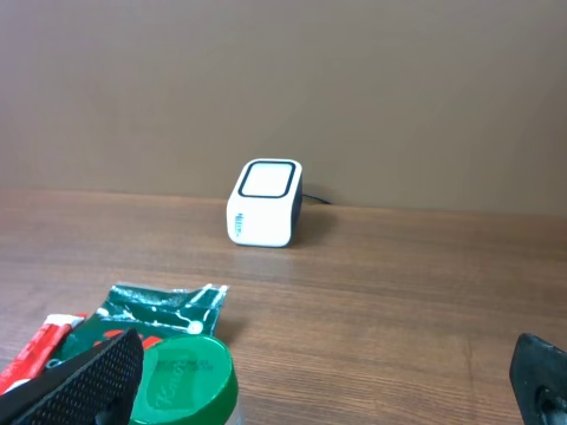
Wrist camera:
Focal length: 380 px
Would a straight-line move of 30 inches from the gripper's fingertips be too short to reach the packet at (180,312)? no
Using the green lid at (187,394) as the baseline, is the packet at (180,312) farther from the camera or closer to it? farther
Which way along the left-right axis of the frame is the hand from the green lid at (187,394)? right
